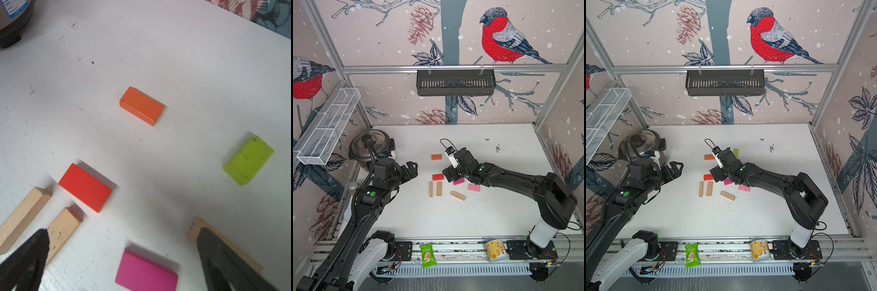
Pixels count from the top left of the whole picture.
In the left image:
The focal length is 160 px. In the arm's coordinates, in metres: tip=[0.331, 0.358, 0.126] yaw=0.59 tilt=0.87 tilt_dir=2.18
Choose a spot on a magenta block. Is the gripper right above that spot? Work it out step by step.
Magenta block: pixel (146, 272)
Going straight down, the gripper lands at: (127, 228)
Offset right in the image ≈ 0.020 m
Offset up in the image ≈ -0.039 m
Image right, in the arm's axes = (cos(yaw), sin(yaw)) = (cos(0.59), sin(0.59)) = (0.831, 0.556)
Image up, in the arm's axes = (-sin(yaw), cos(yaw)) = (-0.556, 0.831)
Move = offset right · image right + offset up · image up = 0.020 · (0.831, 0.556) + (-0.039) · (-0.556, 0.831) = (0.038, -0.021) m
Target = tip + move = (0.331, 0.358) + (0.038, -0.021) = (0.369, 0.337) m
Distance to move = √(0.038² + (-0.021)²) = 0.043 m
Lined up (within 0.02 m)? 0.043 ≥ 0.02, so no
